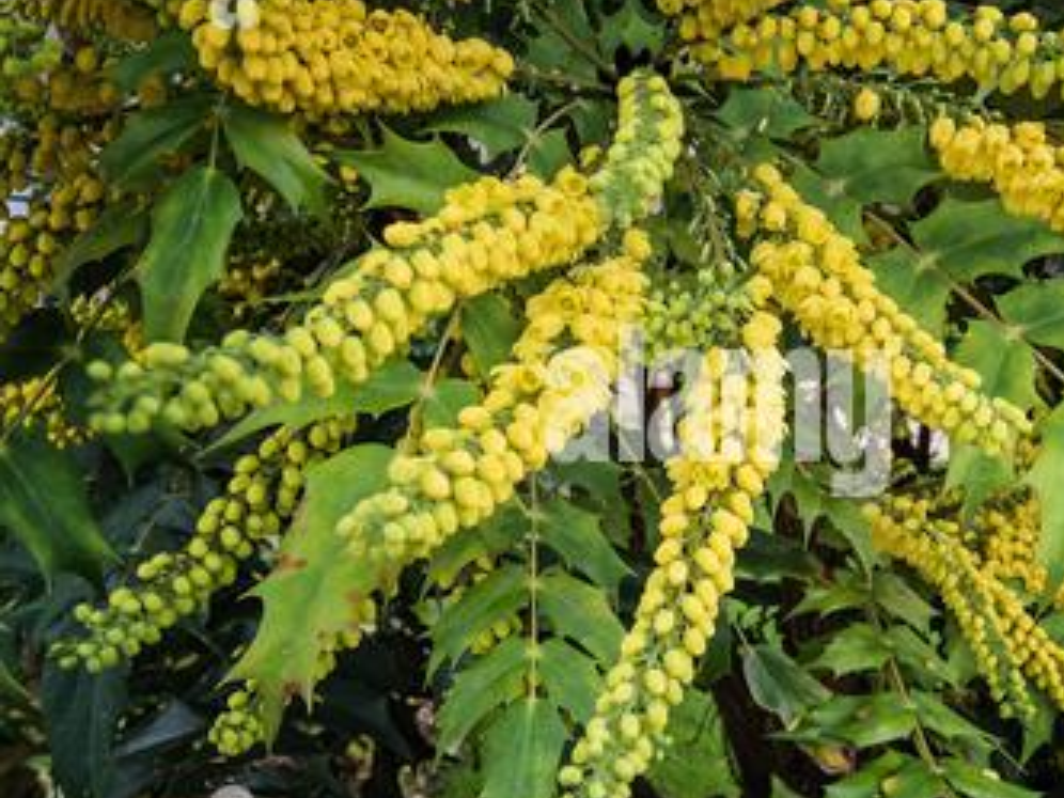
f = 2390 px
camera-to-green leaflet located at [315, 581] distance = 0.675 m
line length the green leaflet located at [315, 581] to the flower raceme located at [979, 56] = 0.254 m
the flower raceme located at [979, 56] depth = 0.726 m
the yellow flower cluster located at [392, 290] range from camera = 0.635 m
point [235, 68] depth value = 0.690 m
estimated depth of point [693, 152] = 0.778 m
